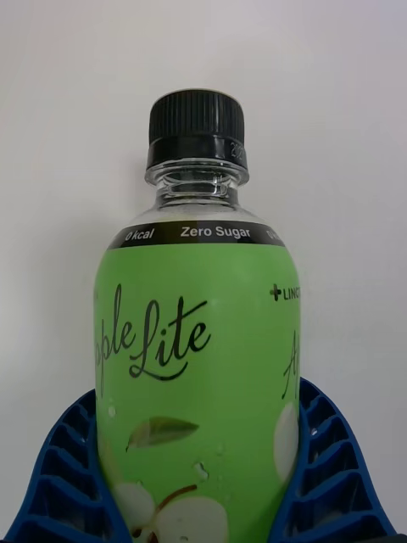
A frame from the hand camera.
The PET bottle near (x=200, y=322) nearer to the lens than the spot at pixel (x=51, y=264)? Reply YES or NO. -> YES
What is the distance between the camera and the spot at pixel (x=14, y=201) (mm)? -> 147 millimetres
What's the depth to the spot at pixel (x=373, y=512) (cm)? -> 7.3 centimetres
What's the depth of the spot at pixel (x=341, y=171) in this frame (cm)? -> 14.1 centimetres
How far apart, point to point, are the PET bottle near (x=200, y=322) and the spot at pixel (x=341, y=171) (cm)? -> 10.2 centimetres
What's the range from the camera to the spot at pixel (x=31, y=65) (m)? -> 0.151 metres
